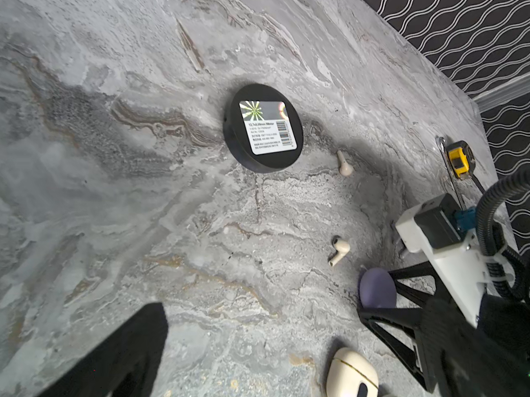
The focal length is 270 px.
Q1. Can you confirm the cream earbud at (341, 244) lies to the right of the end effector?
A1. Yes

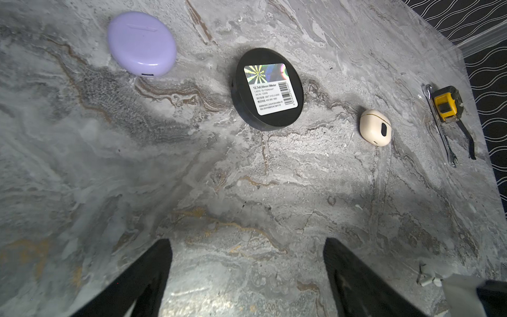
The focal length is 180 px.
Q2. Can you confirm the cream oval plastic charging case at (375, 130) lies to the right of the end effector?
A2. Yes

